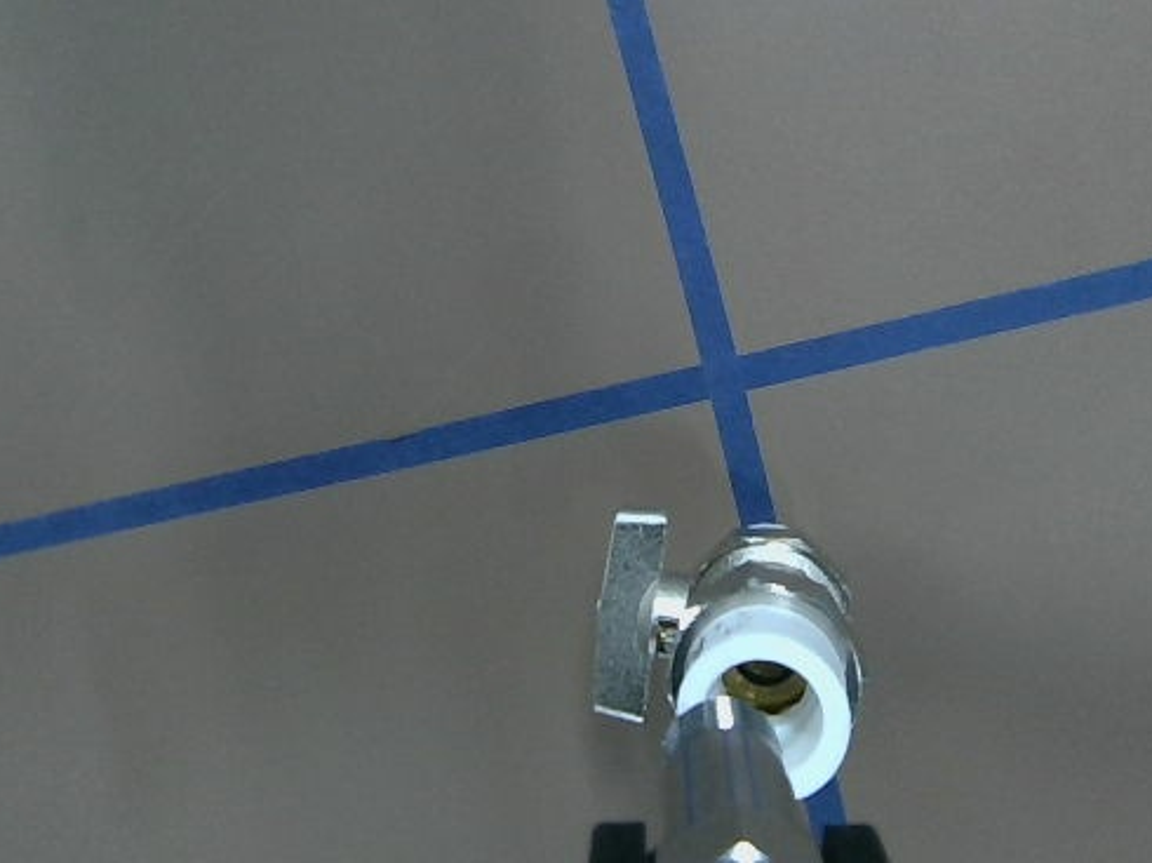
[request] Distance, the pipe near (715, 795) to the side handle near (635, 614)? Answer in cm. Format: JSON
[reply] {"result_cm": 10.4}
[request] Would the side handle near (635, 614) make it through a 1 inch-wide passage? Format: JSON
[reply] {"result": true}
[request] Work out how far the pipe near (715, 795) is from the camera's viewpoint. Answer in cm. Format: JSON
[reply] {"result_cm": 15.5}
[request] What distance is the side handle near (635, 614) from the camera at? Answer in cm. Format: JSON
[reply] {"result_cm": 25.8}
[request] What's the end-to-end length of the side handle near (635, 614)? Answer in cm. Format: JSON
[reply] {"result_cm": 4.9}
